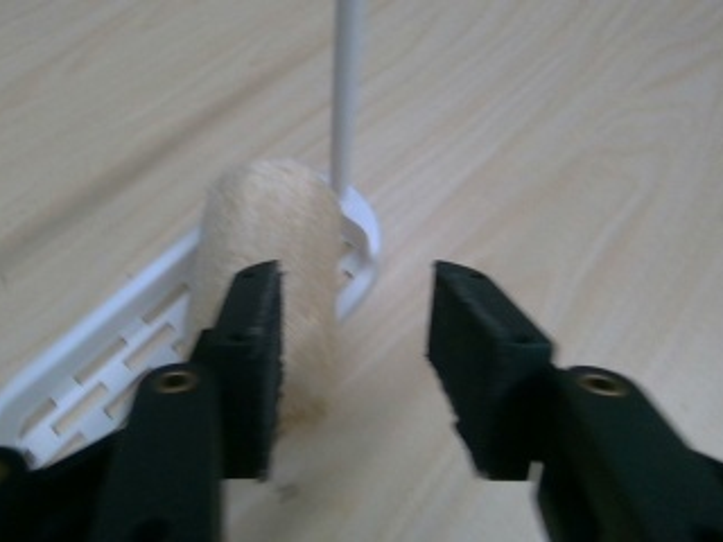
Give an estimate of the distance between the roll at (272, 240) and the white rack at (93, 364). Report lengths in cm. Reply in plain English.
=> Roughly 8.9cm in a straight line.
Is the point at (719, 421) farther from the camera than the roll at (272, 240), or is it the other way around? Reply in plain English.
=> It would be the point at (719, 421).
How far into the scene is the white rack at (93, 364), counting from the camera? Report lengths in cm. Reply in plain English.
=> Somewhere near 17.3cm.
